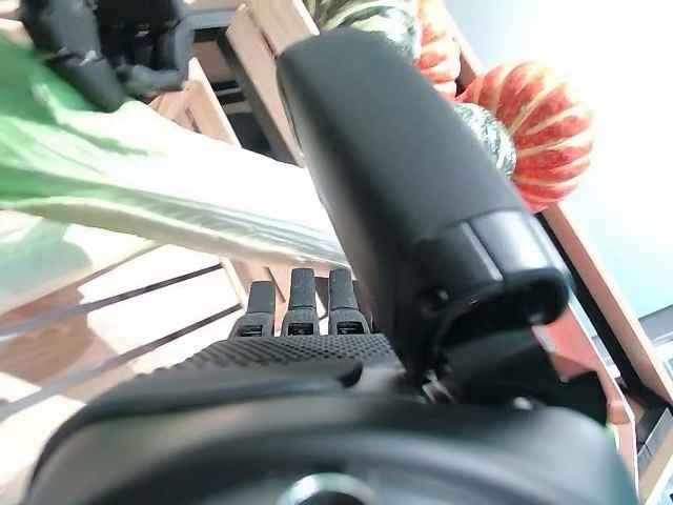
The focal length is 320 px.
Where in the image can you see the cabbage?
[147, 194]

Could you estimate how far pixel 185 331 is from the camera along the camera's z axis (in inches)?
18.05

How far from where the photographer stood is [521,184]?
0.443 meters

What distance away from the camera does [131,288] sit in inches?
17.03

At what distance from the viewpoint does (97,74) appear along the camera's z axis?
0.191 meters

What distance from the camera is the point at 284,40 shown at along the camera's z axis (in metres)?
0.409

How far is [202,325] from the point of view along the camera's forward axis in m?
0.476

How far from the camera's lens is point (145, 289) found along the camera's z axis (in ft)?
1.454

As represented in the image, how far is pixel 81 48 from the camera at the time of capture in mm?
184
